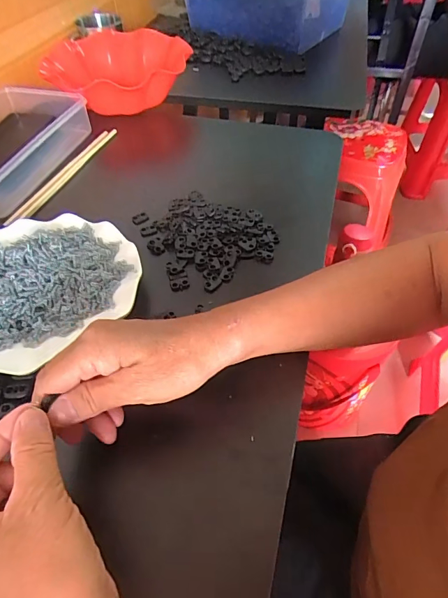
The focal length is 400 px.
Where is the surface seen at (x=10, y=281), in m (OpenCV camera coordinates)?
(-0.194, -0.016, 0.365)

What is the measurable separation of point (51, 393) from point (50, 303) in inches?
5.37

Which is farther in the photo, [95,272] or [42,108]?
[42,108]

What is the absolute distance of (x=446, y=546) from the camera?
259 millimetres

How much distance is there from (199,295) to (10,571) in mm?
254

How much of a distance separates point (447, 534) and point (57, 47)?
842 mm

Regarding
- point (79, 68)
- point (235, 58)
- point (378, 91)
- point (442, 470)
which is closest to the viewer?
point (442, 470)

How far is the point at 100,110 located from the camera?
628 mm

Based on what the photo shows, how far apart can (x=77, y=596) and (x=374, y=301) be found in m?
0.266

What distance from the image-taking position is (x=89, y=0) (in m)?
0.936

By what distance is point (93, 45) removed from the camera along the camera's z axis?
2.393 feet

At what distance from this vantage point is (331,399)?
36.47 inches

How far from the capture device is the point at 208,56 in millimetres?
806

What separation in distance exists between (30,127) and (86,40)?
8.55 inches

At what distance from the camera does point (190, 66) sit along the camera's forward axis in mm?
773

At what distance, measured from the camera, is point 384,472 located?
1.161 ft

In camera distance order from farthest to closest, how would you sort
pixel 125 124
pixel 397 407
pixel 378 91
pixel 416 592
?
pixel 378 91, pixel 397 407, pixel 125 124, pixel 416 592

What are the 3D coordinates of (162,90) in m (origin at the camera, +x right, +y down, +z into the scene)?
(-0.093, -0.314, 0.606)

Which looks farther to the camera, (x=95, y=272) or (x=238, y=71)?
(x=238, y=71)

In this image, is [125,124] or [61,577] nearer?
[61,577]

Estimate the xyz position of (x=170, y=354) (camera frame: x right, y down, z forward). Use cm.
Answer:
(-3.3, 3.5, 24.8)

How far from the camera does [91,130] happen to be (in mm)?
607

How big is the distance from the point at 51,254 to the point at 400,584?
1.258 feet
